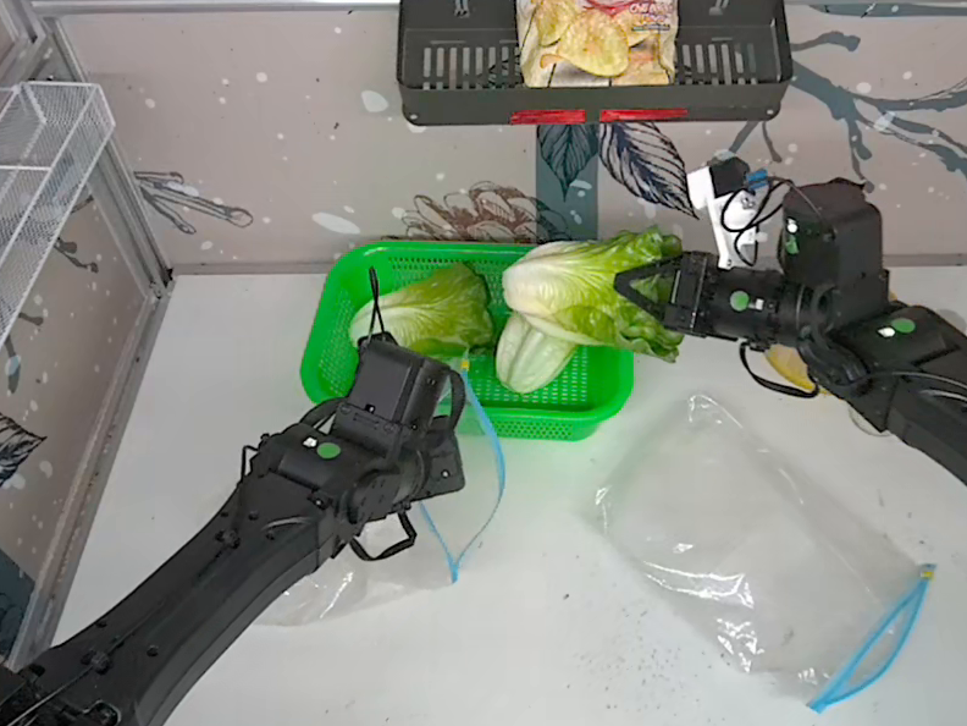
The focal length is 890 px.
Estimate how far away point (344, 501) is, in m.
0.572
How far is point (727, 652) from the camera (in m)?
0.862
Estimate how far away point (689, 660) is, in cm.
88.5
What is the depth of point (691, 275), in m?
0.696
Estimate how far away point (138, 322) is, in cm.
124.7
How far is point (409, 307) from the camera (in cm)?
107.2
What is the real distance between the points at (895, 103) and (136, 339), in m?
1.055
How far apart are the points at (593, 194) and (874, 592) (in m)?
0.609
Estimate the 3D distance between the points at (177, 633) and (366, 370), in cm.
23.1
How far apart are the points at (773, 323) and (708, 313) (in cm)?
5.1
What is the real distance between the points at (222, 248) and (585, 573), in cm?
69.4
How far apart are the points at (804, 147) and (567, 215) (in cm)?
32.7
